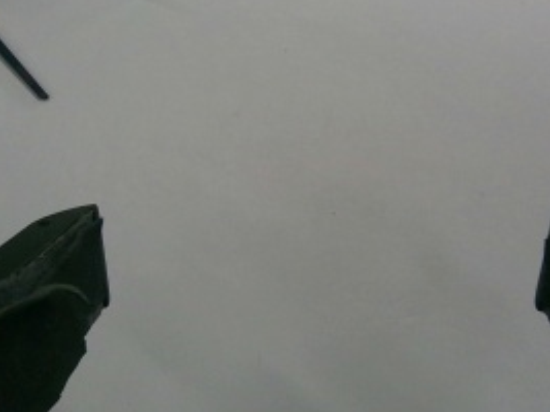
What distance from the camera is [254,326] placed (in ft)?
0.597

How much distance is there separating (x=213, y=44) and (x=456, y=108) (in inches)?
6.45

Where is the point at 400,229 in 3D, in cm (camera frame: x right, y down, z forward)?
(5.8, 1.1, 20.8)

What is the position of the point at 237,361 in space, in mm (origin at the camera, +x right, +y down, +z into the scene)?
(-14, 60, 173)

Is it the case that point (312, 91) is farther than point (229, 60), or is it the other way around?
point (229, 60)

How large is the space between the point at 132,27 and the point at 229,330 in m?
0.242

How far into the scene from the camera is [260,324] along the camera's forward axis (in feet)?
0.598

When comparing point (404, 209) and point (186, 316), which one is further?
point (404, 209)

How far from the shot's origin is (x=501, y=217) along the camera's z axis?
0.693 feet

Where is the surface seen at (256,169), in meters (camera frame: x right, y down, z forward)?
(-0.010, -0.019, 0.233)

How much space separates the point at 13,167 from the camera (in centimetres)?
23.8

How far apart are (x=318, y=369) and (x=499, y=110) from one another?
0.185 m

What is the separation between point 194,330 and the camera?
18.1 centimetres

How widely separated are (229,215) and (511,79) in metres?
0.197

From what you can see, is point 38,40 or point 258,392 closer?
point 258,392

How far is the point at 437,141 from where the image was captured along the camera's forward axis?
243 mm

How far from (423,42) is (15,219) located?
0.268 metres

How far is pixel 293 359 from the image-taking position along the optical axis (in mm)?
173

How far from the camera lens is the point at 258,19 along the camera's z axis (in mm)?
323

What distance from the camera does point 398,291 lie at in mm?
190

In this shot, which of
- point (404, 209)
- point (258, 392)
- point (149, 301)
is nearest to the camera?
point (258, 392)

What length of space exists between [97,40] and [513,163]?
27.7cm

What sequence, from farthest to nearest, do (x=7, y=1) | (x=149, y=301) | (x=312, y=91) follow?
(x=7, y=1) → (x=312, y=91) → (x=149, y=301)
